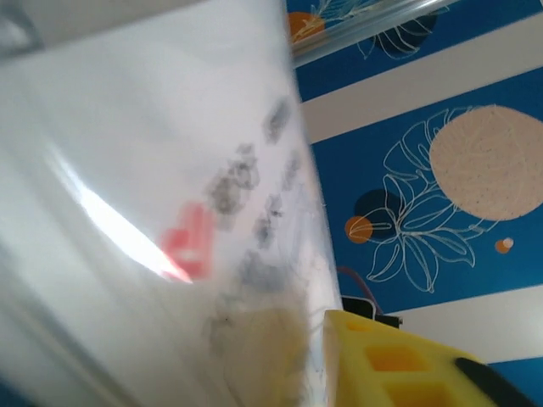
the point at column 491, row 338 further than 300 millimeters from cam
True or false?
True.
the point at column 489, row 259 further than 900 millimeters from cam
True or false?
False.
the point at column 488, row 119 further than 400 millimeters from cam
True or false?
True.
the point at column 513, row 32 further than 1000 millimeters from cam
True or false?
False.
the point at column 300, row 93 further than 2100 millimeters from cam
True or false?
False.
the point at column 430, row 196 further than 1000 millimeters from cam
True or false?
False.
